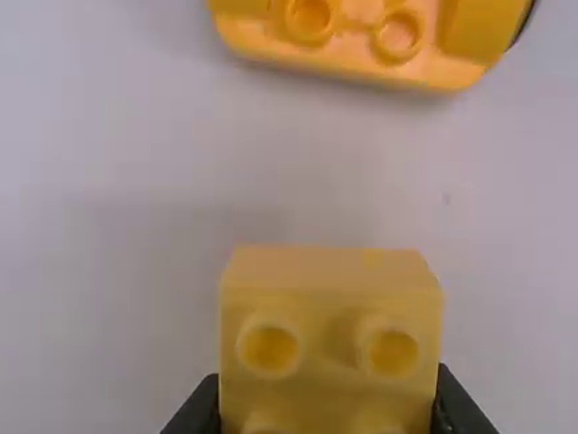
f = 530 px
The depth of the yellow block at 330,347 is 7 centimeters.
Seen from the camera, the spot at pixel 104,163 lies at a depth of 12 centimeters.
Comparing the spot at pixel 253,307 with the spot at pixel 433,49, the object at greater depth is the spot at pixel 433,49.
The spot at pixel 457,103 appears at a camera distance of 12 centimeters.
